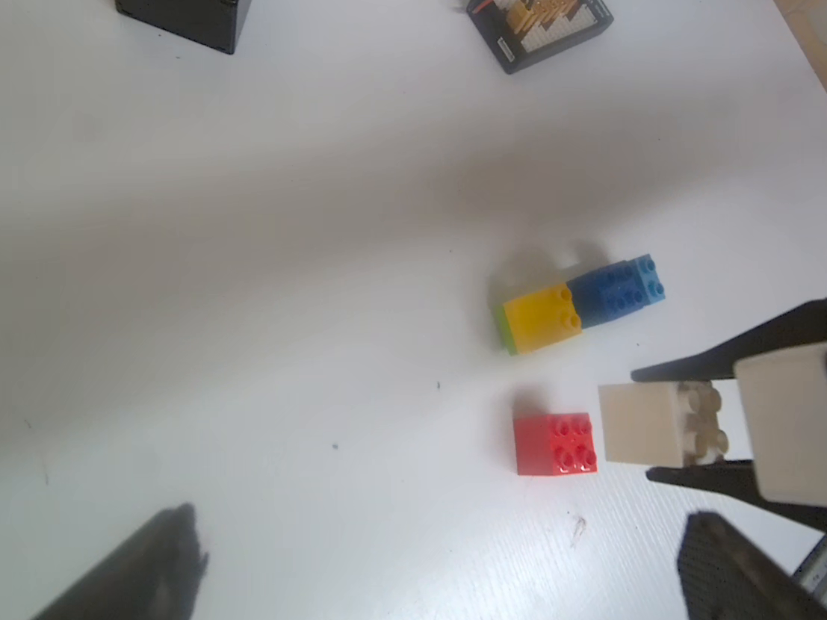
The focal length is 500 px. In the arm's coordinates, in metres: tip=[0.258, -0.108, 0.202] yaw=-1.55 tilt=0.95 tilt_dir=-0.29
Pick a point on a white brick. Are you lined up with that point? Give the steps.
White brick: pixel (642, 437)
Going straight down, the gripper lands at: (295, 507)
Offset right in the image: about 0.126 m
Offset up in the image: about 0.026 m
Image right, in the arm's axes = (cos(yaw), sin(yaw)) = (cos(-1.55), sin(-1.55)) = (0.021, -1.000)
Image up, in the arm's axes = (-sin(yaw), cos(yaw)) = (1.000, 0.021)
Move = offset right * image right + offset up * image up = 0.126 * (0.021, -1.000) + 0.026 * (1.000, 0.021) = (0.029, -0.125) m
New position = tip + move = (0.258, -0.108) + (0.029, -0.125) = (0.287, -0.233) m
Distance to move = sqrt(0.029^2 + (-0.125)^2) = 0.128 m
Lined up (within 0.02 m)? 0.128 >= 0.02, so no
